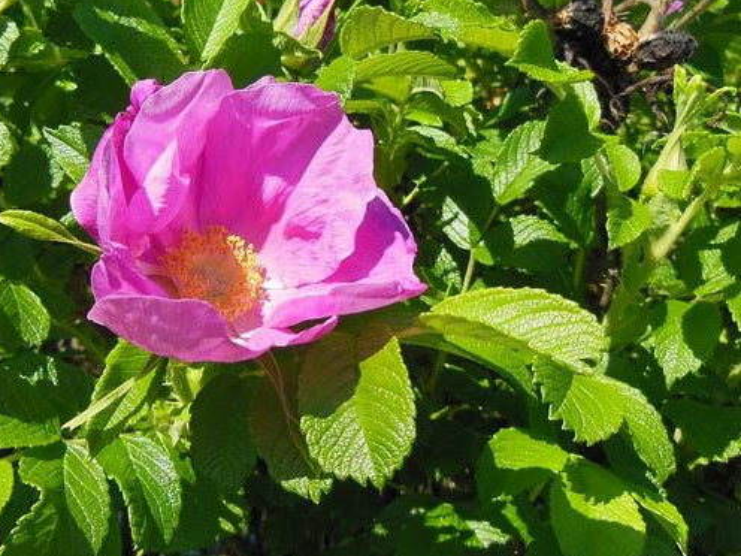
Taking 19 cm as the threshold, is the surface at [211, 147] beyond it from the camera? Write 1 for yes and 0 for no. 1
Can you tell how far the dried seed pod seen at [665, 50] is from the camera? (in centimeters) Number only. 43.4
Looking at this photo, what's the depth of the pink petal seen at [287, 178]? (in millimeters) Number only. 352
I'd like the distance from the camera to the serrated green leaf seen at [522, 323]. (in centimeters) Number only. 32.1
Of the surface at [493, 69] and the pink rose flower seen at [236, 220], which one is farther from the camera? surface at [493, 69]
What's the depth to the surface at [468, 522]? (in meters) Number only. 0.403
